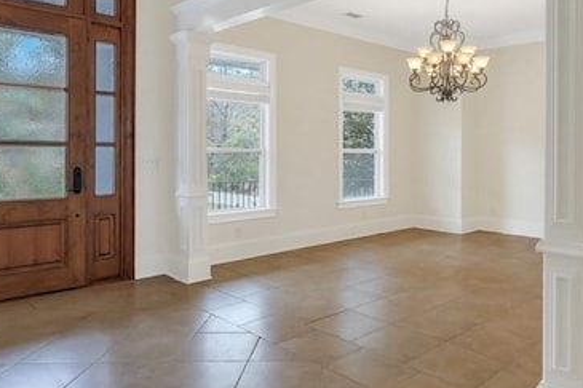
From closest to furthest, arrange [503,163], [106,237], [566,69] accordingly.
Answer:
[566,69] < [106,237] < [503,163]

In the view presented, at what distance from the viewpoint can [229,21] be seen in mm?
4386

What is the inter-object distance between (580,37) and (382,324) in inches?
99.8

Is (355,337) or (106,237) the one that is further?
(106,237)

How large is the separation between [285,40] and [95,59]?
7.98 feet

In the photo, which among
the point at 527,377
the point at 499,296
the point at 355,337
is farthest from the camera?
the point at 499,296

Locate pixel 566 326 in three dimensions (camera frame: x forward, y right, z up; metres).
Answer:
(2.11, 1.31, -0.63)

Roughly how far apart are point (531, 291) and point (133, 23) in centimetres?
480

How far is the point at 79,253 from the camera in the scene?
16.1 ft

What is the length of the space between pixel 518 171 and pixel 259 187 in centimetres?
414

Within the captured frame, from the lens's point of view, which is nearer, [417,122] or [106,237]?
[106,237]

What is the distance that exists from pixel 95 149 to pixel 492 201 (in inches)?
235

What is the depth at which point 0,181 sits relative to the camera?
448 centimetres

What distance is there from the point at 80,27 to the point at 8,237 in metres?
2.01

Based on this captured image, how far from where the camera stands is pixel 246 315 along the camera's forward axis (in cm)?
405

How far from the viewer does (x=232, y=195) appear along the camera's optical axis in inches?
239

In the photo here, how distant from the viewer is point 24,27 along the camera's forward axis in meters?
4.45

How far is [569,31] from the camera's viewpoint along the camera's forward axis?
1.99 metres

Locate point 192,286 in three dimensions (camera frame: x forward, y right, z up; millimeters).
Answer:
(4934, -938, -900)

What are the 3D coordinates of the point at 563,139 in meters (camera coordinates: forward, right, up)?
(2.05, 1.30, 0.26)

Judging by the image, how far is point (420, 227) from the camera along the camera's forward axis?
8.05 metres

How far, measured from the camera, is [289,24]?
6277 mm
